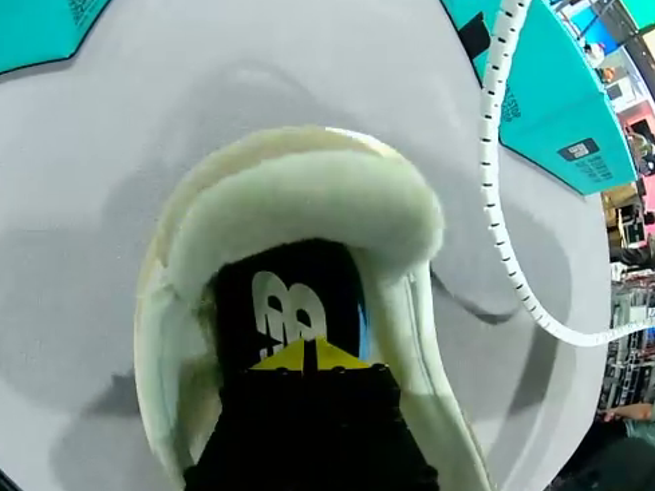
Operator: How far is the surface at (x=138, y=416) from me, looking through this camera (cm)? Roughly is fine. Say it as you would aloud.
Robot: Eleven centimetres
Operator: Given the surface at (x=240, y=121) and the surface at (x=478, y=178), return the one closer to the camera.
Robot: The surface at (x=240, y=121)
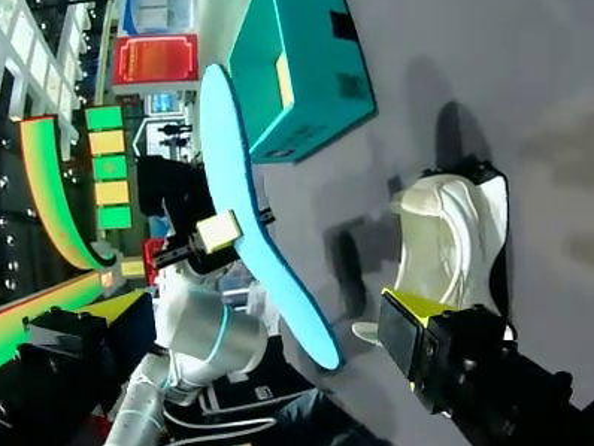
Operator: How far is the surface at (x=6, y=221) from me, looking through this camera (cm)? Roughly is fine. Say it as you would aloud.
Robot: Four hundred fifty-eight centimetres
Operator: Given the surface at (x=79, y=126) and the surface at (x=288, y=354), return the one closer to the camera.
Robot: The surface at (x=288, y=354)
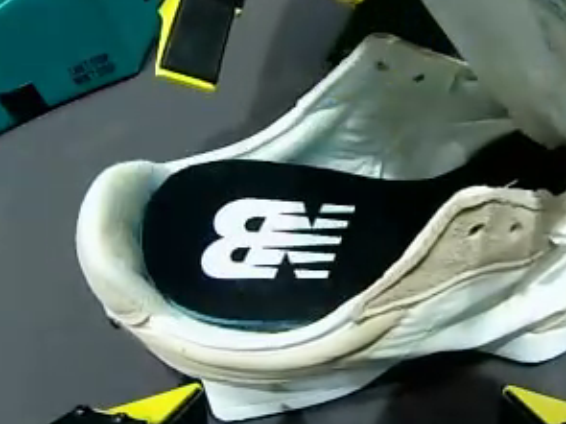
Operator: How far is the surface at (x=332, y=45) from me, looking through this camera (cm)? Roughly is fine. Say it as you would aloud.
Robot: Thirty-two centimetres
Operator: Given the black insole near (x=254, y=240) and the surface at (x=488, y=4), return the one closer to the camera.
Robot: The surface at (x=488, y=4)
